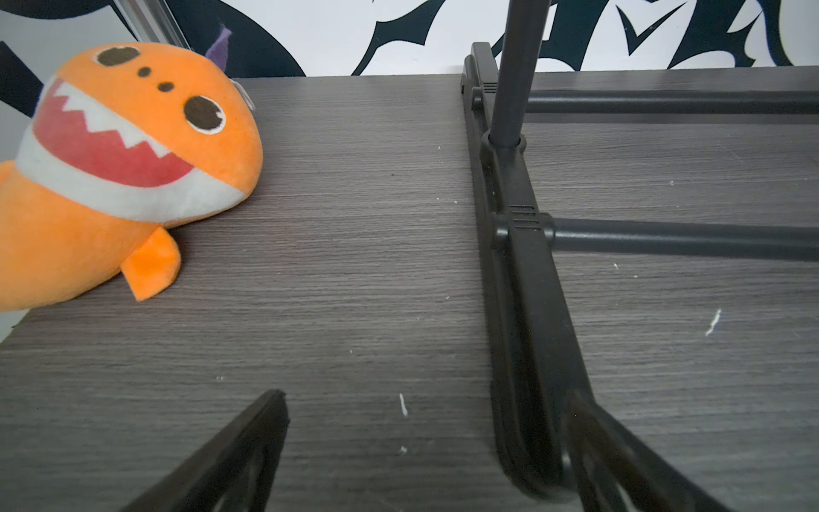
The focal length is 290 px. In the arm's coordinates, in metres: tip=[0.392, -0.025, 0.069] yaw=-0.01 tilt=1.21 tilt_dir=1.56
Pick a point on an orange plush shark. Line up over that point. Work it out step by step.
Orange plush shark: pixel (123, 168)
Spot straight below the gripper: (419, 440)
Error right in the picture ≈ -0.169 m
Error up in the picture ≈ 0.116 m
Picture right, in the arm's axes = (cos(yaw), sin(yaw)) = (cos(-0.01), sin(-0.01)) = (1.000, -0.010)
Picture up, in the arm's axes = (-sin(yaw), cos(yaw)) = (0.010, 1.000)
Move = error right · picture right + error up · picture up = -0.169 · (1.000, -0.010) + 0.116 · (0.010, 1.000) = (-0.168, 0.118) m
Goal = tip + move = (0.392, -0.025) + (-0.168, 0.118) = (0.224, 0.093) m
Distance to move = √((-0.168)² + 0.118²) = 0.205 m
Lined up to begin with (within 0.02 m)? 0.205 ≥ 0.02, so no
